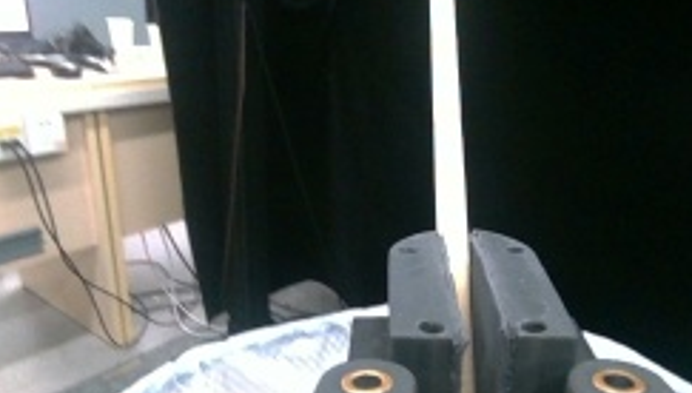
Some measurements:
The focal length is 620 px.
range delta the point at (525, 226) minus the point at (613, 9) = 0.7ft
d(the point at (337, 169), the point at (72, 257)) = 2.3ft
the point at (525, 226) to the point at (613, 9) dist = 1.4ft
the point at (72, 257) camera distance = 5.3ft
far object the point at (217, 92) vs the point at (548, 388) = the point at (217, 92)
